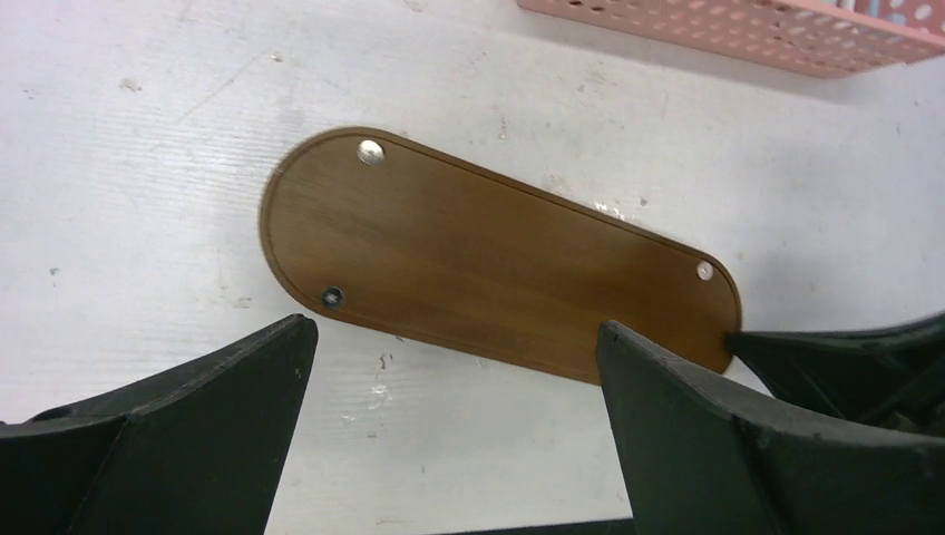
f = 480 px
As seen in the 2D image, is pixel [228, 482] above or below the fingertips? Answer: below
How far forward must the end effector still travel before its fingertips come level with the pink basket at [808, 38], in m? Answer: 0.22 metres
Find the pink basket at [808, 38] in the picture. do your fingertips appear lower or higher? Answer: lower
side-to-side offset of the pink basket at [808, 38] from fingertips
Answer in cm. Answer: right: 21 centimetres
